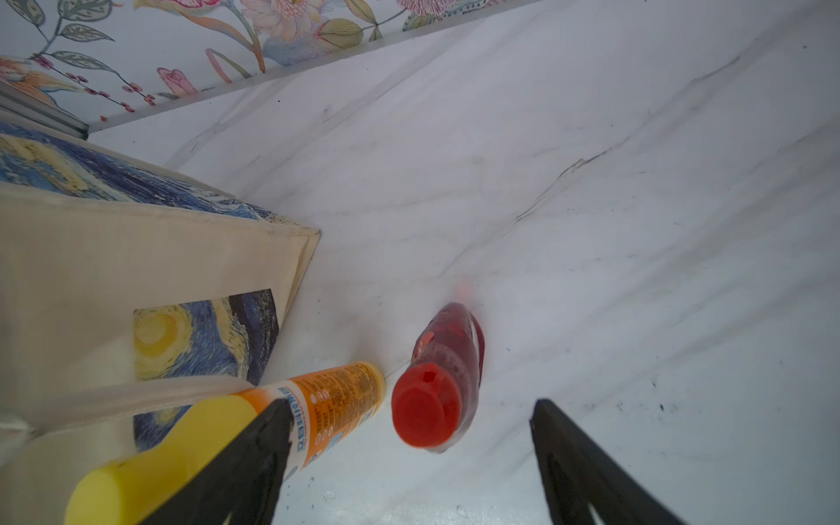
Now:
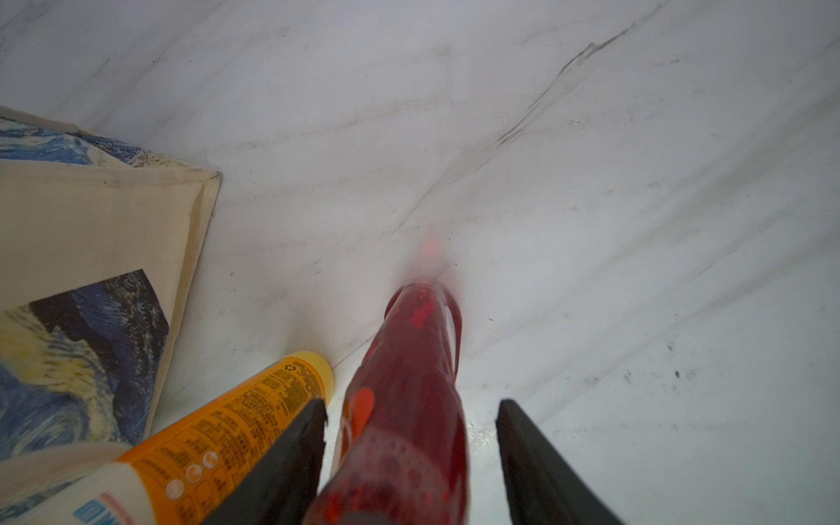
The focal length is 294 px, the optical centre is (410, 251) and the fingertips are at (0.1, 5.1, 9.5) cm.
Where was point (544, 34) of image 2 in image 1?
[547, 152]
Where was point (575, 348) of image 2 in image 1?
[575, 378]
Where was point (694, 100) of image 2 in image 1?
[659, 198]
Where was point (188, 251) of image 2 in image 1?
[294, 282]
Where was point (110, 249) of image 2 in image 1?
[261, 273]
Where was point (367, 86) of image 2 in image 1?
[424, 180]
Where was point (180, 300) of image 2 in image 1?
[284, 315]
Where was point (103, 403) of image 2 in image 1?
[244, 369]
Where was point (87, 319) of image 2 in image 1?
[246, 313]
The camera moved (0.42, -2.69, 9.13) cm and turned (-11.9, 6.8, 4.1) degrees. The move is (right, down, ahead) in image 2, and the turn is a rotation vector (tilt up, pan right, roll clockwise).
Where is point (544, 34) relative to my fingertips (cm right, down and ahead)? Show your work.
Match in image 1: (547, 152)
Lens distortion: small, but non-square pixels can throw off triangulation
Depth: about 21.9 cm
Right of the camera: about 10.0 cm
Down from the camera: about -15.1 cm
From the fingertips = (right, down, depth) - fingertips = (10.0, -15.1, 21.9) - (0.1, 5.1, 9.5) = (9.9, -20.2, 12.4) cm
Between the fingers? no
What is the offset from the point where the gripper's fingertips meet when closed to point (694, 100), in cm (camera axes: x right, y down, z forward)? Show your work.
Match in image 1: (659, 198)
Lens distortion: small
Corrected for the turn = (659, 198) rotated by (11.9, -6.8, -4.1) degrees = (611, 123)
Shift in x = 611 - 694 = -83 px
Pixels from centre = 611 - 410 = 201 px
Depth = (focal length * move right - pixels from centre * move ahead) / shift = (294 * 0.42 - 201 * 9.13) / (-83) = (123.48 - 1835.13) / (-83) = -1711.65 / (-83) = 20.6 cm
Right of the camera: about 20.1 cm
Down from the camera: about -9.9 cm
From the fingertips = (right, down, depth) - fingertips = (20.1, -9.9, 20.6) - (0.1, 5.1, 9.5) = (20.0, -15.0, 11.1) cm
Between the fingers? no
